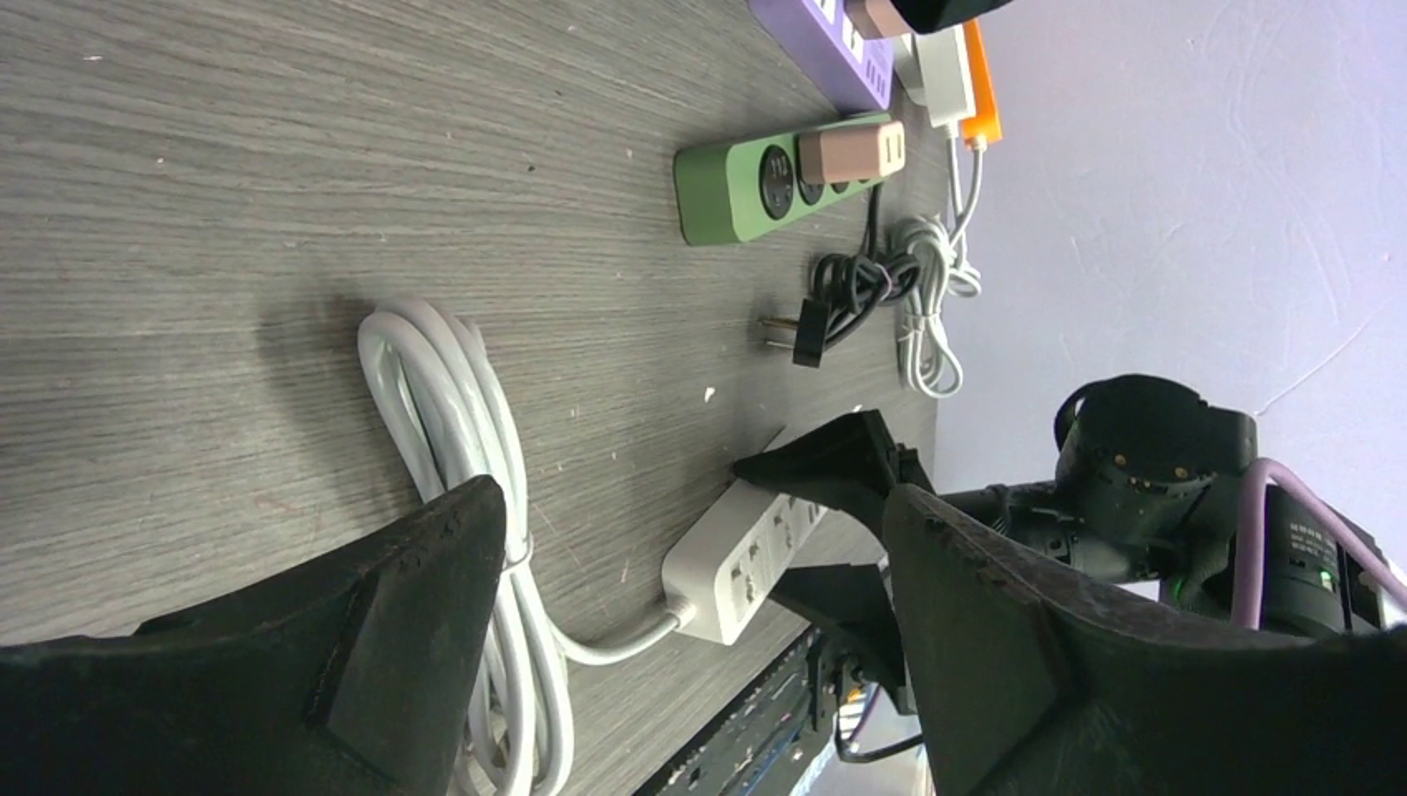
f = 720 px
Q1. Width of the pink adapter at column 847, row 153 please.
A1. 1.0 inches.

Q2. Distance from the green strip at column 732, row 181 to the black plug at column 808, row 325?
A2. 4.3 inches.

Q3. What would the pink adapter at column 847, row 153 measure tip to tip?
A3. 2.1 inches.

